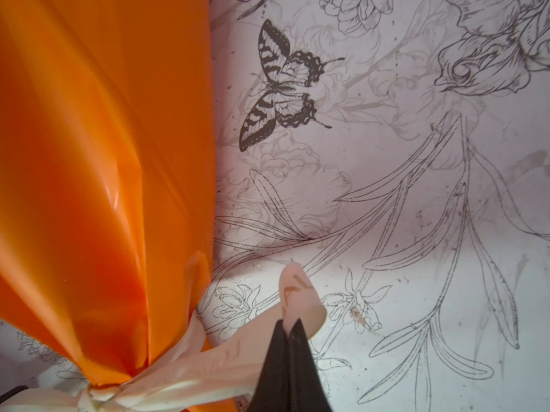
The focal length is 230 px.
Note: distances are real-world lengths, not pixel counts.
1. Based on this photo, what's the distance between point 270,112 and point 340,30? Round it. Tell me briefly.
7 cm
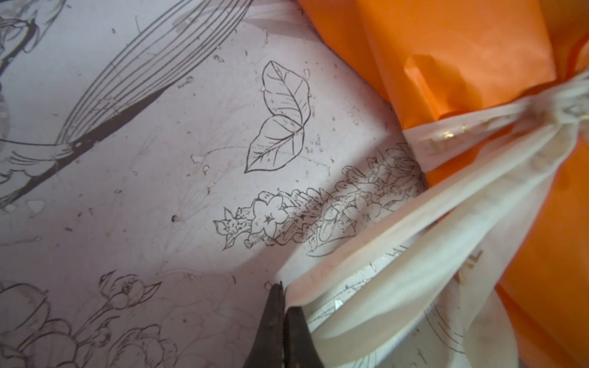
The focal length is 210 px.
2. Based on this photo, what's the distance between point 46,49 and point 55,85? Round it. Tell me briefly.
2 cm
